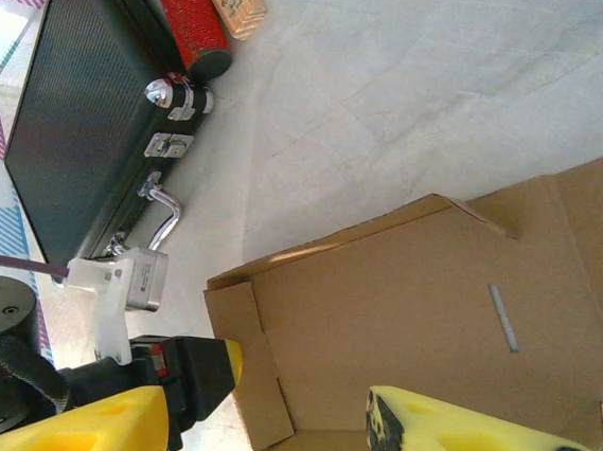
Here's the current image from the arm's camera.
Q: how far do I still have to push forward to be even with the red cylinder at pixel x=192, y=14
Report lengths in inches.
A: Around 11.8 in to go.
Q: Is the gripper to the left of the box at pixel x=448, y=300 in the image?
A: yes
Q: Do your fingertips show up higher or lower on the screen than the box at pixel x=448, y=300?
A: The fingertips are lower in the shot.
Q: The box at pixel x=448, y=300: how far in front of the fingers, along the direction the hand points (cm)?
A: 14.7 cm.
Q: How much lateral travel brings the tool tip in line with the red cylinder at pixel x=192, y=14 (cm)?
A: 5.5 cm left to line up with the red cylinder at pixel x=192, y=14.
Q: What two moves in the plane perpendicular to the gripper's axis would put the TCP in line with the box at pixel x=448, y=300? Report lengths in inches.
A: To center the box at pixel x=448, y=300 on the tool axis, the gripper moves 4.5 in right and 2.6 in down.
